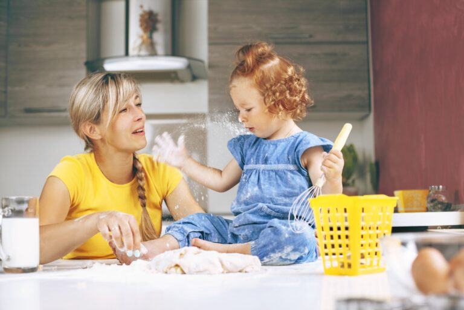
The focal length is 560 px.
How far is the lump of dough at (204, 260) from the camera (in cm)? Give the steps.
Edges: (147, 262), (260, 262)
Physical span ≈ 20.3 cm
Span in pixels = 260 - 147 = 113 px
Distance from the camera = focal length × physical span / span in pixels = 560 × 20.3 / 113 = 100.6 cm
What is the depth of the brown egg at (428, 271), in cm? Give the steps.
Edges: (430, 247), (430, 294)
Physical span ≈ 4.4 cm
Span in pixels = 294 - 247 = 47 px
Distance from the camera = focal length × physical span / span in pixels = 560 × 4.4 / 47 = 52.4 cm
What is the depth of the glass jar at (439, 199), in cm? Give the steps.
Edges: (438, 184), (438, 211)
Physical span ≈ 10.6 cm
Span in pixels = 211 - 184 = 27 px
Distance from the camera = focal length × physical span / span in pixels = 560 × 10.6 / 27 = 219.9 cm
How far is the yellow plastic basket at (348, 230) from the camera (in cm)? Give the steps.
Edges: (309, 204), (396, 204)
Physical span ≈ 14.4 cm
Span in pixels = 396 - 309 = 87 px
Distance from the camera = focal length × physical span / span in pixels = 560 × 14.4 / 87 = 92.7 cm
